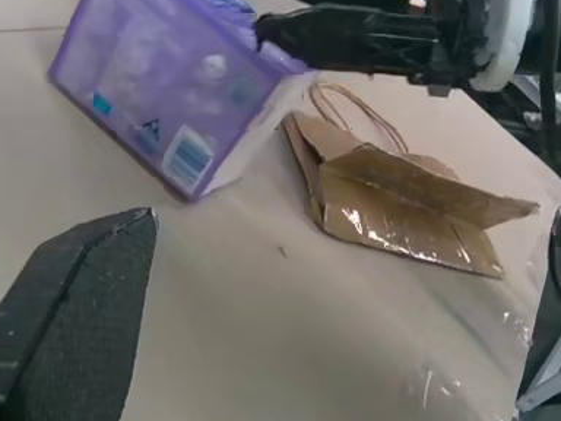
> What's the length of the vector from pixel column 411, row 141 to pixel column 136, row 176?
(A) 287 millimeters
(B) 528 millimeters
(A) 287 millimeters
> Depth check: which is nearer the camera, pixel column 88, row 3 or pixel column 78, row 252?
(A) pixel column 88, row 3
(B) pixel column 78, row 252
(B) pixel column 78, row 252
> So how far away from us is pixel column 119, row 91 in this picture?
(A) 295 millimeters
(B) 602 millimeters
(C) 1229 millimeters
(A) 295 millimeters
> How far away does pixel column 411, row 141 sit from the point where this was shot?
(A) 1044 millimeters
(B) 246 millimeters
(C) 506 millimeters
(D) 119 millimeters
(C) 506 millimeters
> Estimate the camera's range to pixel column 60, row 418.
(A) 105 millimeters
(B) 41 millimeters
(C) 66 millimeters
(C) 66 millimeters
